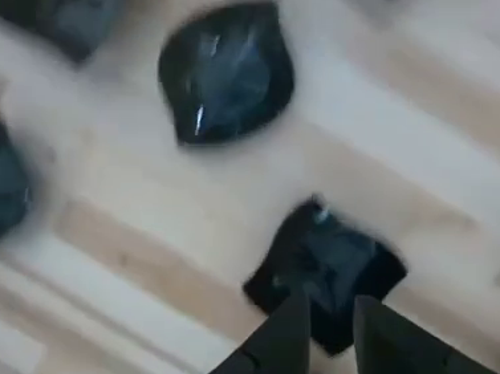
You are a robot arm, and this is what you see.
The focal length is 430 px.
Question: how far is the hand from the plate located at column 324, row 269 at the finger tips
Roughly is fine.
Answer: 19 cm

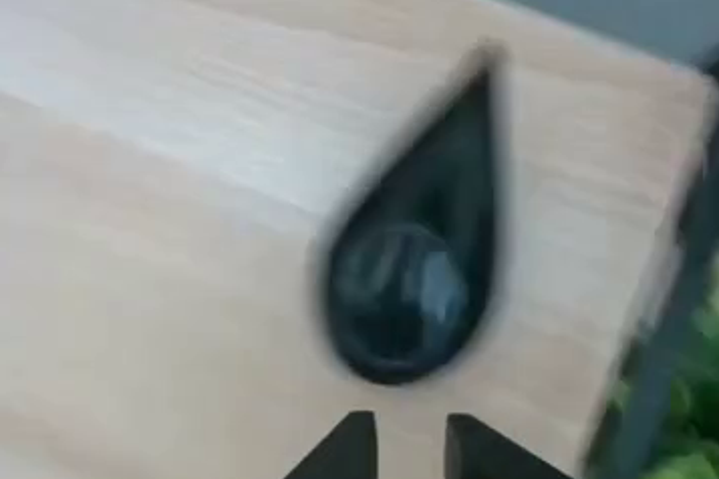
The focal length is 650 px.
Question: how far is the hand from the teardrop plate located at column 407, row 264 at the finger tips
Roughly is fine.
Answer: 8 cm

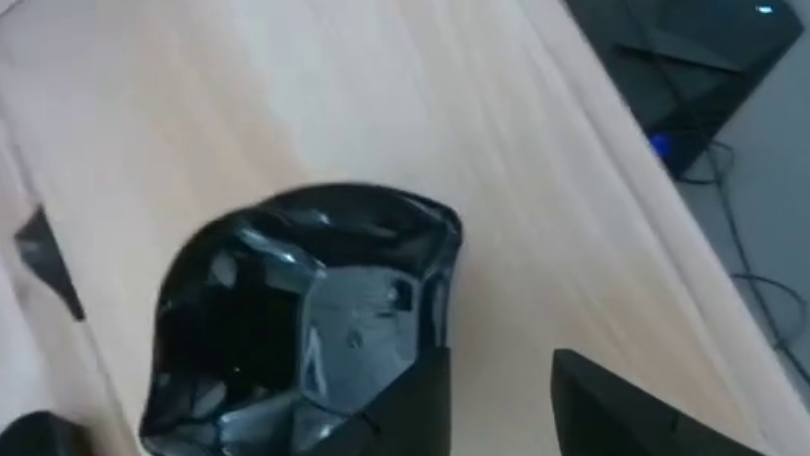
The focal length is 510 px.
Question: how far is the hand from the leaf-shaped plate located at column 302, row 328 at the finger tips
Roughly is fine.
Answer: 6 cm

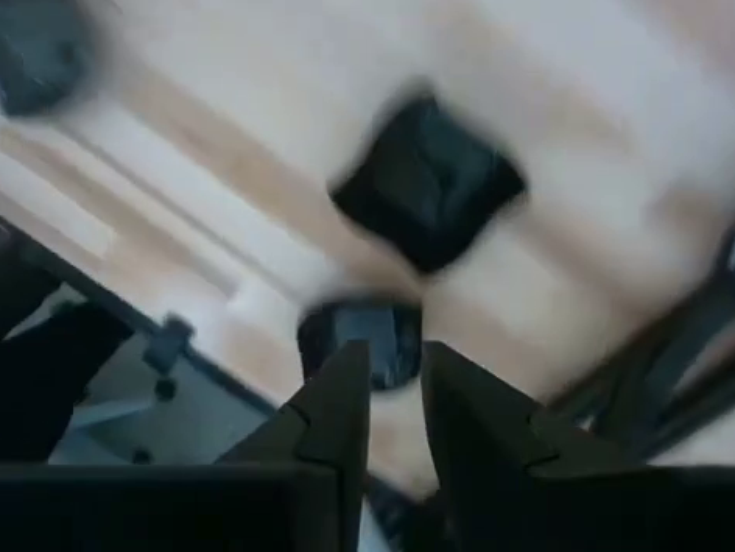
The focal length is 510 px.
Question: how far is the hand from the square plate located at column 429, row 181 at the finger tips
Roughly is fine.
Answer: 20 cm

